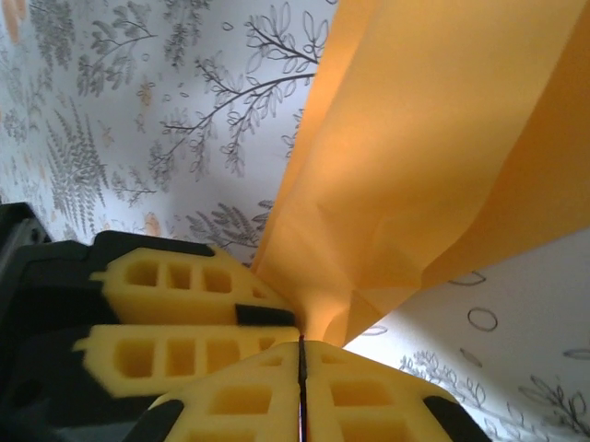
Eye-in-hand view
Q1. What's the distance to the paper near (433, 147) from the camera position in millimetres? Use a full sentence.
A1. The paper near (433, 147) sits 73 millimeters from the camera.

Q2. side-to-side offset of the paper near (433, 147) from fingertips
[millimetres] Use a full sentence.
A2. The sideways correction needed to align the end effector with the paper near (433, 147) is 26 millimeters to the right.

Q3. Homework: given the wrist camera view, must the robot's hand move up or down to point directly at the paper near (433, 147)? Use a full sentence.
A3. In the wrist camera image, pointing straight at the paper near (433, 147) requires the gripper to move up.

